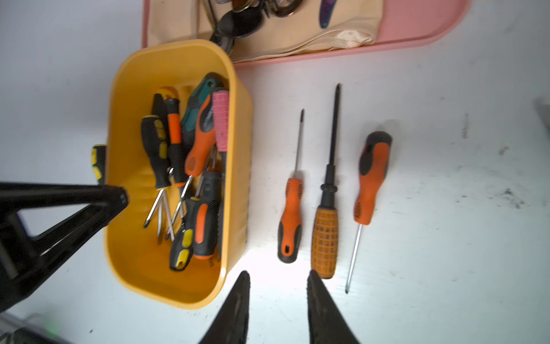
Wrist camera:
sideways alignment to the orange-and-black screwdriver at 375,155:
Right 90 mm.
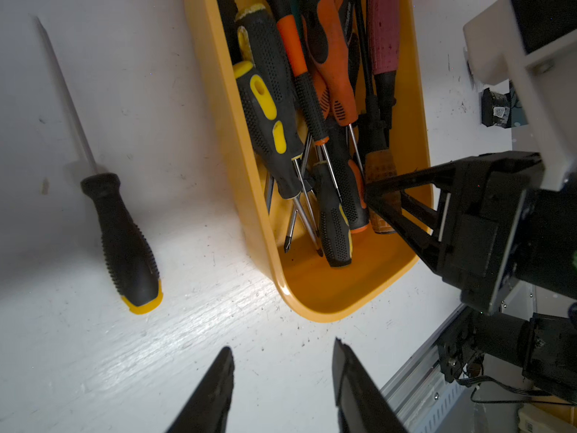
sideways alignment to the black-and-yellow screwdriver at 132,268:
Left 82 mm.
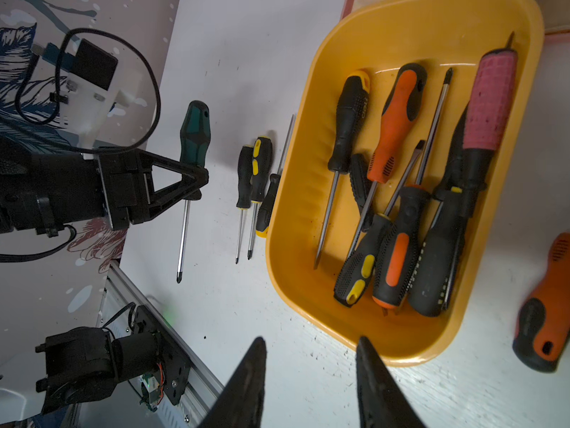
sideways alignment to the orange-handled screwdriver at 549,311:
Right 149 mm.
